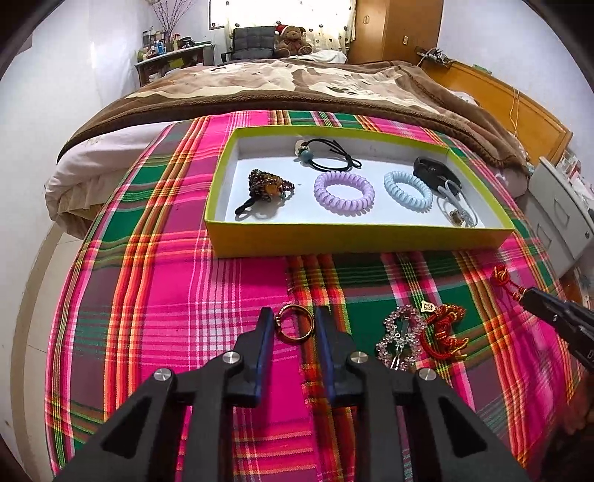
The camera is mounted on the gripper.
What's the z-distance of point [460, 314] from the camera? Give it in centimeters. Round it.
12 centimeters.

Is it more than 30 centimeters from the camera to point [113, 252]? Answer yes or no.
No.

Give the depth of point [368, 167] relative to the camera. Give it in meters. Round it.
The camera is 0.23 meters from point [368, 167].

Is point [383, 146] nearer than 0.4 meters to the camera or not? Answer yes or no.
Yes.

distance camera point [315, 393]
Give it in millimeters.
104 millimeters.

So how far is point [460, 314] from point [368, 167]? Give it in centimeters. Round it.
Around 18 centimeters.

